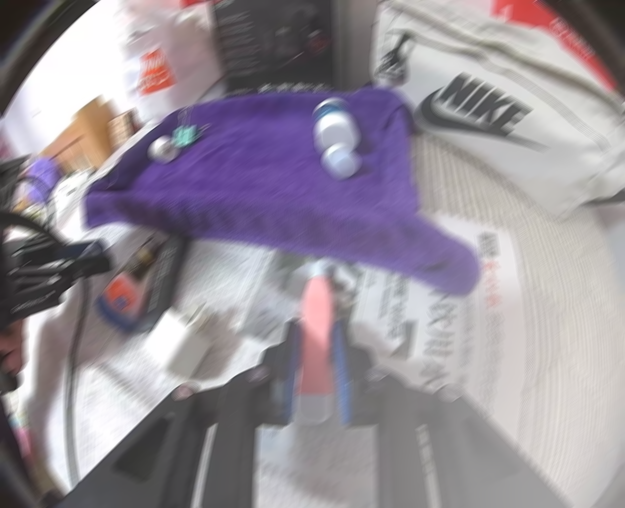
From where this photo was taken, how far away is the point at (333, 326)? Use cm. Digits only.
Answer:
11.9
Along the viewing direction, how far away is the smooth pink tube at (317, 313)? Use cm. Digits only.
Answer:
12.3
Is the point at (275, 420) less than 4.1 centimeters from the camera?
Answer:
no
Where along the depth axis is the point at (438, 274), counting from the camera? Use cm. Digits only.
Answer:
12.6
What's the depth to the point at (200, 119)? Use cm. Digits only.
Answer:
27.6
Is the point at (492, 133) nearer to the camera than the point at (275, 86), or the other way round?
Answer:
point at (492, 133)
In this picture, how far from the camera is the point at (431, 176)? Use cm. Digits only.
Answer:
19.8
